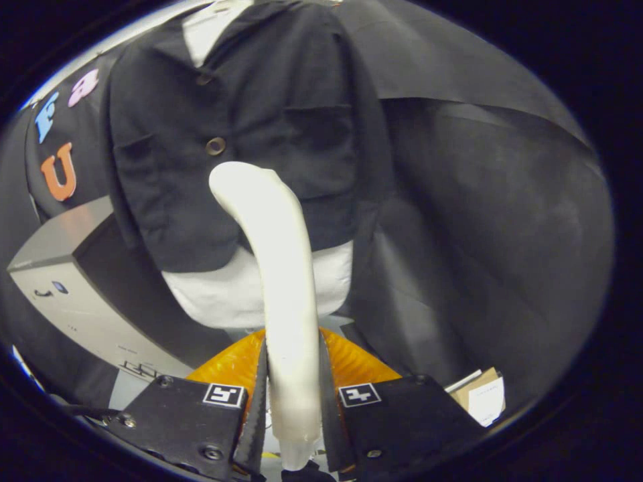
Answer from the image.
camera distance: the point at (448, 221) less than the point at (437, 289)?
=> yes
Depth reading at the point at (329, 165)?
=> 267 mm
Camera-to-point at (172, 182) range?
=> 215 mm
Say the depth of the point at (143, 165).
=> 190 mm
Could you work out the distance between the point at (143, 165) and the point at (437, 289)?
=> 726 mm
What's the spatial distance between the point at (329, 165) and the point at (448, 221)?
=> 353 mm
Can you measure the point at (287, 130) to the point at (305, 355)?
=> 262 mm
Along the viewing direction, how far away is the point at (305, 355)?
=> 95 mm
